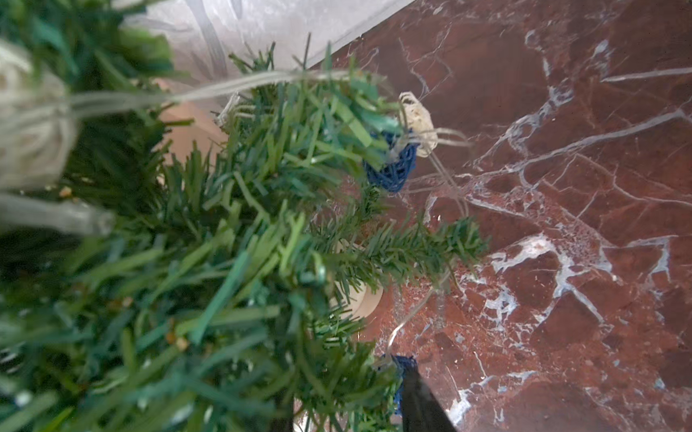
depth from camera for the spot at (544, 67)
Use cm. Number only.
27.7

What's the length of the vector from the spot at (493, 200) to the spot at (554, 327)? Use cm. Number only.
11.4

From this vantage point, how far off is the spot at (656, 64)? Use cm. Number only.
23.7

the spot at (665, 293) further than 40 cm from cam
no

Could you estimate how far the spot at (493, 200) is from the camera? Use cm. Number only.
26.9

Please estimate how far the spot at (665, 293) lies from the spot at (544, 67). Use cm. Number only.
21.1

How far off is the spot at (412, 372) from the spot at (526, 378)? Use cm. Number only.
20.5

